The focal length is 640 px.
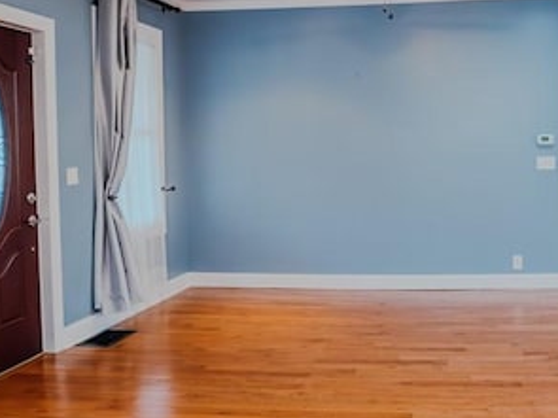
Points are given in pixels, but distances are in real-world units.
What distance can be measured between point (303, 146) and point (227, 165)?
78cm

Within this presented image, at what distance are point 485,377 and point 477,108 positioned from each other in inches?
110

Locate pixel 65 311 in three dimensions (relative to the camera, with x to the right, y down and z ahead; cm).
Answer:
(-143, 70, 479)

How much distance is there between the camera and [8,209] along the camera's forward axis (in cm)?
433

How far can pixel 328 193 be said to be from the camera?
20.1 ft

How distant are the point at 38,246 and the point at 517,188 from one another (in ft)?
12.8

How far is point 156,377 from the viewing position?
4105 mm

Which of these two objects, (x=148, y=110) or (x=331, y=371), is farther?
(x=148, y=110)

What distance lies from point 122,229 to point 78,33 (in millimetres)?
1465

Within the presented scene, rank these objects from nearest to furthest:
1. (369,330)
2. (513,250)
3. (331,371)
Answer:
(331,371)
(369,330)
(513,250)

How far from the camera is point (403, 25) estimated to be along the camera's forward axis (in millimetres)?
5765

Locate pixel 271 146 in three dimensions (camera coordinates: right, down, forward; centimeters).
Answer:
(-5, -61, 624)

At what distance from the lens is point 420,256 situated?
592cm

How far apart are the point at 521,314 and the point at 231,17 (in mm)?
3855

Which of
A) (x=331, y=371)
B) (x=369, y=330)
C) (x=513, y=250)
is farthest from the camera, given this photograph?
(x=513, y=250)

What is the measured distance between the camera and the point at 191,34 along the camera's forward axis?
252 inches

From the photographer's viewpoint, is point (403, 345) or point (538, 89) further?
point (538, 89)

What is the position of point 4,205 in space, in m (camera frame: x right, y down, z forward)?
(-1.64, -0.03, 4.30)

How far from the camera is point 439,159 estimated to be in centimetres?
578

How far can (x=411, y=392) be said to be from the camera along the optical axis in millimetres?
3563

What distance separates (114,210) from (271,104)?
1896mm

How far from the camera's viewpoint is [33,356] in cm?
460

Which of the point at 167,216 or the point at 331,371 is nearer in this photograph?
the point at 331,371
